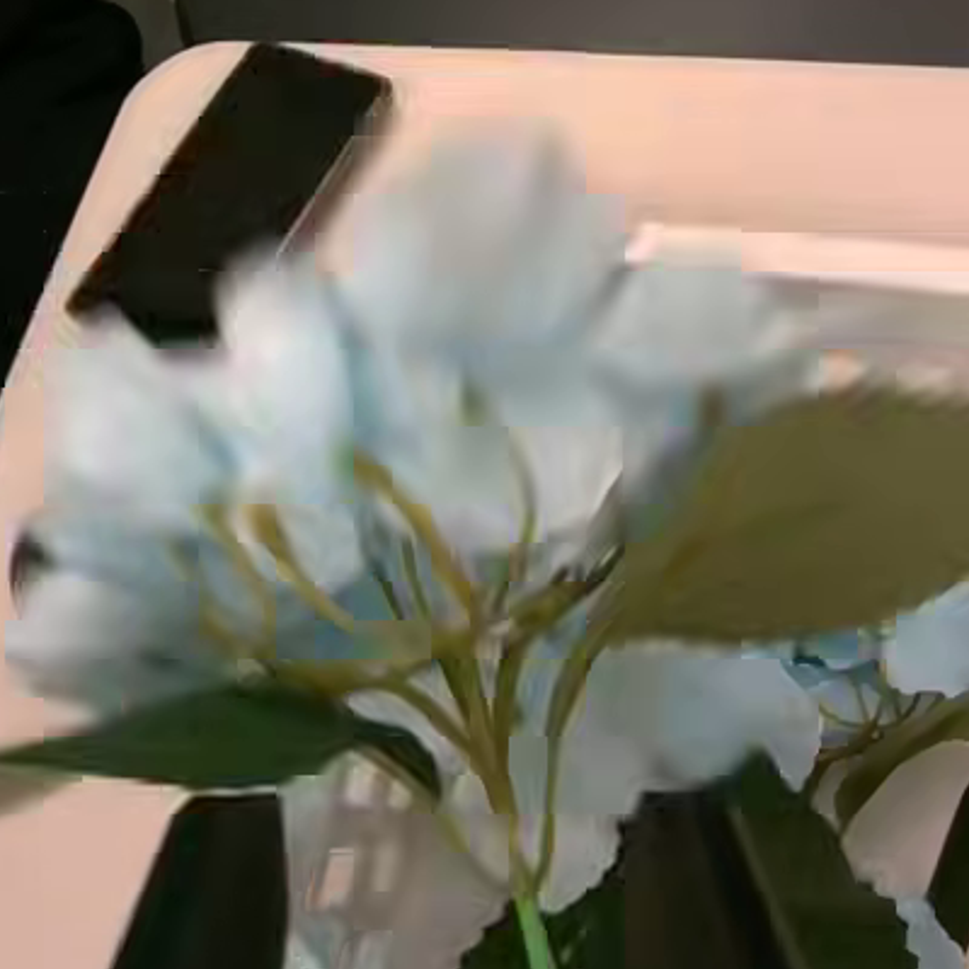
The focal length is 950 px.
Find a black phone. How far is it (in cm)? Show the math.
Position in the image: (228, 182)
Edge pixels: (142, 330), (333, 64)
Size in pixels = √((333 - 142)² + (330 - 64)²) = 327 px
True size ≈ 15.5 cm
Distance = focal length × true size / size in pixels = 950 × 15.5 / 327 = 45.0 cm
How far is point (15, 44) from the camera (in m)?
0.649
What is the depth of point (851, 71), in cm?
42.7
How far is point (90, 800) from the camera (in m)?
0.339
